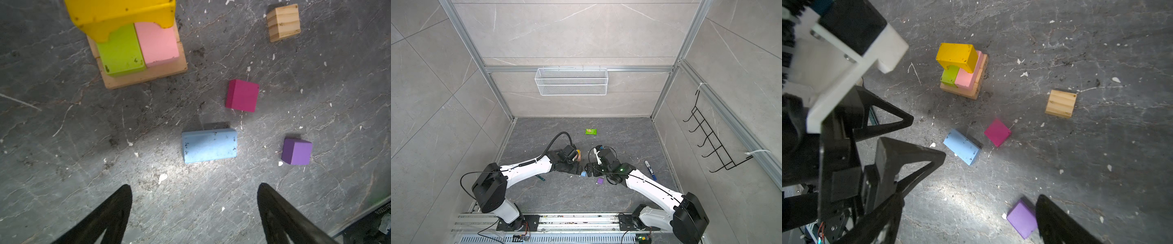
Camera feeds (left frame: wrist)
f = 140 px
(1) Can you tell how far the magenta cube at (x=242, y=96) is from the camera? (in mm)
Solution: 149 millimeters
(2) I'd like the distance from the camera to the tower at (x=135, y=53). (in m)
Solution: 0.107 meters
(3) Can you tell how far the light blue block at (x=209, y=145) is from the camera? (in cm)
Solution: 14.8 centimeters
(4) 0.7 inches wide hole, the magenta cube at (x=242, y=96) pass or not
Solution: No
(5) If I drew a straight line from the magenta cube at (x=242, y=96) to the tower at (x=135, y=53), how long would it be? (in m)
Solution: 0.110 meters
